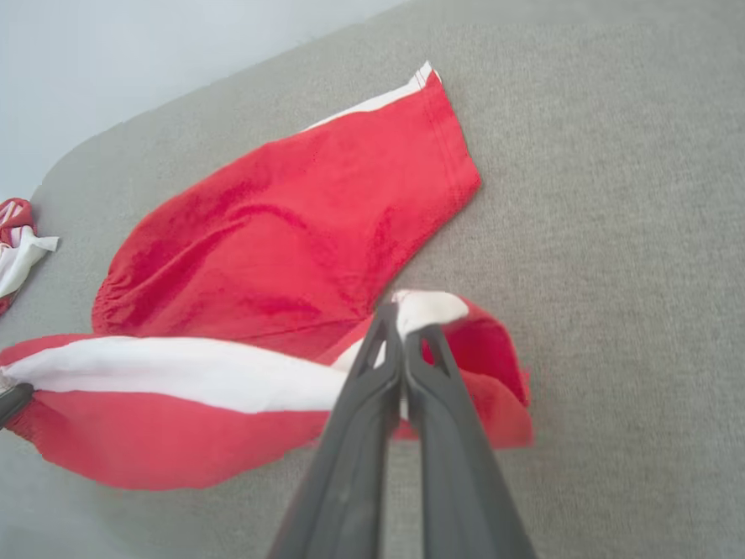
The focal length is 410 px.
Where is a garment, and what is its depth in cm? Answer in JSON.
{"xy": [185, 395], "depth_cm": 19.1}
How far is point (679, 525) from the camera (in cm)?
17.4
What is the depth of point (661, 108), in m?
0.239
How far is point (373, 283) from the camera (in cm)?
25.6
